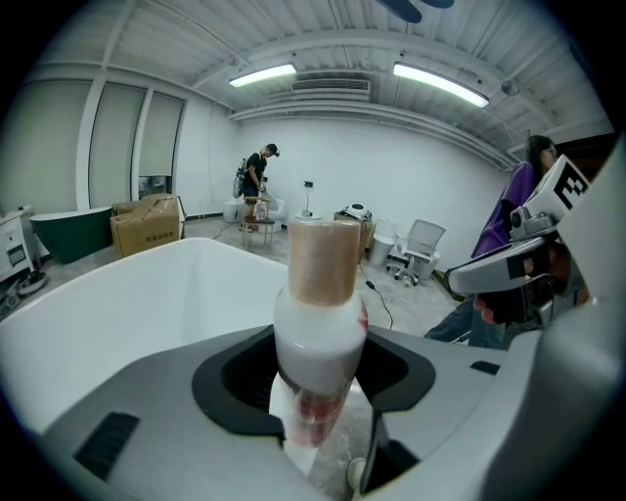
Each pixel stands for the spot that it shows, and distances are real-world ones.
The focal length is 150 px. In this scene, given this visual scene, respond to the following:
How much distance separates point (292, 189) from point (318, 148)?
1.004 m

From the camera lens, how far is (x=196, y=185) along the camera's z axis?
2.593m

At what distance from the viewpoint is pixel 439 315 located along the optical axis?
52.57 inches

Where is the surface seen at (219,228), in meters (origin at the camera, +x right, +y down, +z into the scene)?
(-1.805, -0.452, 2.556)

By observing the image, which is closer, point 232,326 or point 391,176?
point 232,326

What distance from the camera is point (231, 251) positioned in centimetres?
54.5

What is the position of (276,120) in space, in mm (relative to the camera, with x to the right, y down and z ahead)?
(-840, -2977, 2655)

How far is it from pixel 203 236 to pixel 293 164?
88.40 inches

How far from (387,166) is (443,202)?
49.36 inches

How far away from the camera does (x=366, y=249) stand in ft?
9.420

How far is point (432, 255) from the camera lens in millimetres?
1742

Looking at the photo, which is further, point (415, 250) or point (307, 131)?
point (307, 131)

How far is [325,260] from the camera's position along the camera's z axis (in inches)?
2.85

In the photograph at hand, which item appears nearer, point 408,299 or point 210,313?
point 210,313

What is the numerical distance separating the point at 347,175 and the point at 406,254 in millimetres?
1799

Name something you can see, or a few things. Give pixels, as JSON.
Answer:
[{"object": "bottle", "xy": [315, 324]}]

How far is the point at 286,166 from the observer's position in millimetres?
2936

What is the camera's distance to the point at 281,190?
313.8 centimetres
